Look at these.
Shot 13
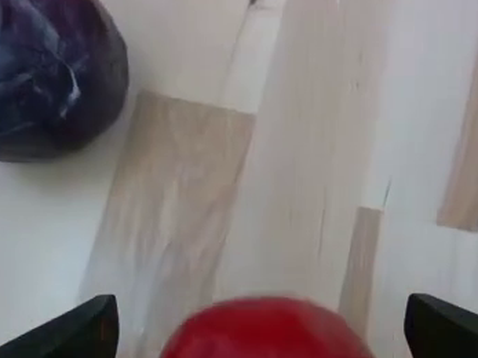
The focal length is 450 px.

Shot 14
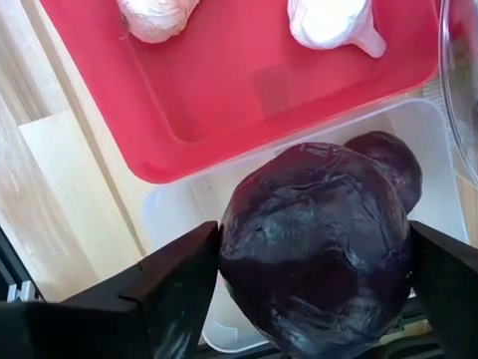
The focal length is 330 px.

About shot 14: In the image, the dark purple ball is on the right.
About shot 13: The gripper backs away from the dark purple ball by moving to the right.
